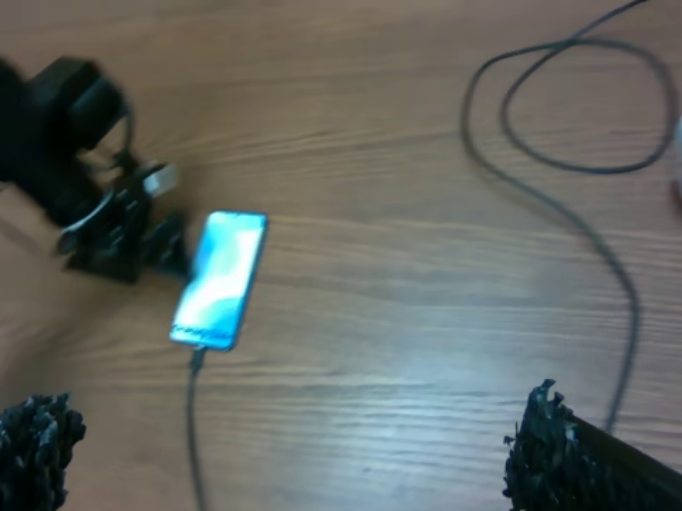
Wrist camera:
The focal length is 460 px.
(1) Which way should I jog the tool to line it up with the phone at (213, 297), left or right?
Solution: Left
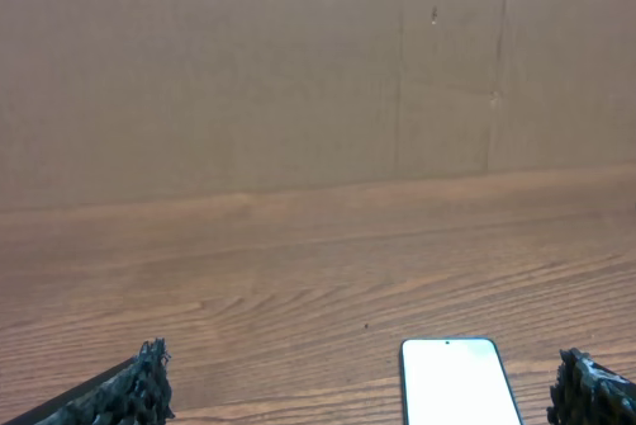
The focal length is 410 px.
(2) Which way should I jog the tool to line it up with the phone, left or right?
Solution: Right
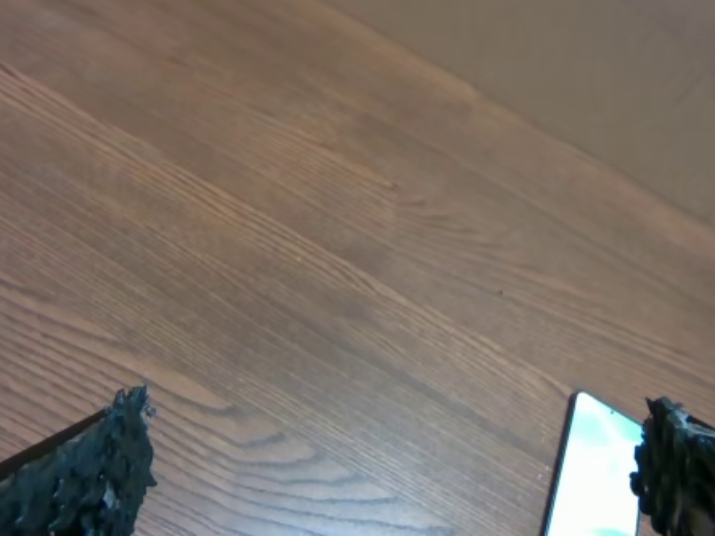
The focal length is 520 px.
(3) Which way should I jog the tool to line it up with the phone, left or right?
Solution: Right
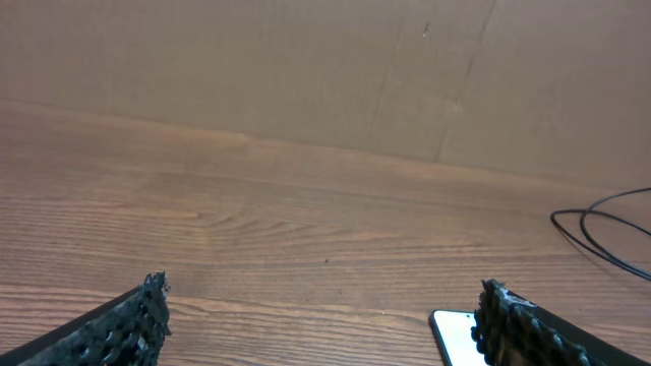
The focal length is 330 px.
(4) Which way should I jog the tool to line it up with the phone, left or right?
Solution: Right
